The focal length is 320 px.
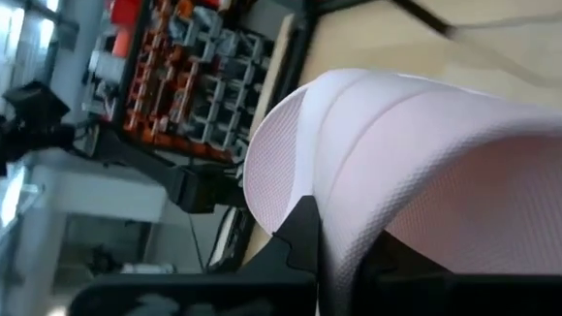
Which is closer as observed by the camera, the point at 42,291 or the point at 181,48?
the point at 181,48

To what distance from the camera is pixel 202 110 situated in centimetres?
216.1

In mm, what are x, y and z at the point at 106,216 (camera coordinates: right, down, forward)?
(-2772, 929, 5004)

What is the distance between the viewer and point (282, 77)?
0.60 metres

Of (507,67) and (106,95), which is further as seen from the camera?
(106,95)

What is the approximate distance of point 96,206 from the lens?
4953 millimetres

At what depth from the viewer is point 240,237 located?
61.6cm

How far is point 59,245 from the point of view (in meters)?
4.73

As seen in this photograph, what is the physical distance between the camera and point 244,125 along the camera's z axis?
2.25 meters

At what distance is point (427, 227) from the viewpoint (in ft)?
0.44

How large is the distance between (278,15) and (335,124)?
3437mm

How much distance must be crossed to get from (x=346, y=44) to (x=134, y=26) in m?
1.84

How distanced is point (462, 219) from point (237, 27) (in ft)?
7.20

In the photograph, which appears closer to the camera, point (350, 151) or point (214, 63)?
point (350, 151)

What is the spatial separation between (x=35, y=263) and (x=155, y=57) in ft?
14.07

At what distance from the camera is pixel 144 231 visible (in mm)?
5188

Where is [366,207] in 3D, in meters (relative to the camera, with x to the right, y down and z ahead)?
(0.019, 0.011, 0.070)

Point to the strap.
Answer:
[317,173]
